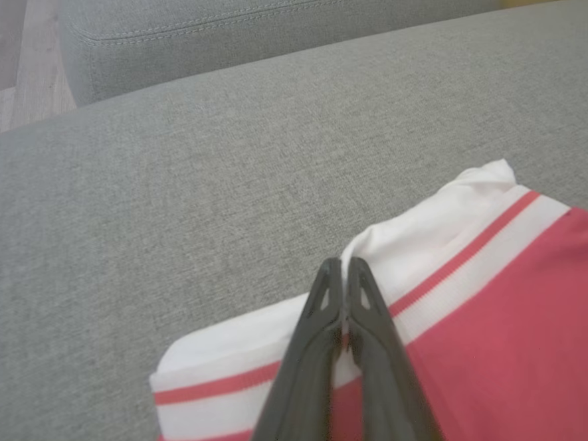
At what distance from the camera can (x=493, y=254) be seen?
0.339 feet

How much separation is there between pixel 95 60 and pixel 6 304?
28.9 centimetres

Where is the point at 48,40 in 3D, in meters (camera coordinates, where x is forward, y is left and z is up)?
(1.006, 0.682, 0.504)

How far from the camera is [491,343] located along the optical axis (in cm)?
9.1

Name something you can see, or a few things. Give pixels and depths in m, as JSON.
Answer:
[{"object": "white-trimmed sleeve", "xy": [450, 252], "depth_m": 0.104}]

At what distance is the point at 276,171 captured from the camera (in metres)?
0.157

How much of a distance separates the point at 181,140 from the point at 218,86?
0.053 metres

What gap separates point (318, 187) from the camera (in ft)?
0.484

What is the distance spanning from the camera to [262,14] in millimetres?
346

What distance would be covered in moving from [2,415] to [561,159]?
24.5 centimetres

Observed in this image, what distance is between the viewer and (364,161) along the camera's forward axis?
0.505ft

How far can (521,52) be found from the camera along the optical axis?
0.662 ft

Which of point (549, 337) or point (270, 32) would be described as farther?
point (270, 32)

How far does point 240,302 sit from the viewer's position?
12.1 cm

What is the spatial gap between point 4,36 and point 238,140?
4.194 feet

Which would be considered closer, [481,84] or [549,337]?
[549,337]

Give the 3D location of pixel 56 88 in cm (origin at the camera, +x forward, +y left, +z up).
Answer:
(87.2, 57.3, 31.9)

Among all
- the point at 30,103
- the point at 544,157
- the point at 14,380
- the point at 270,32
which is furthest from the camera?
the point at 30,103
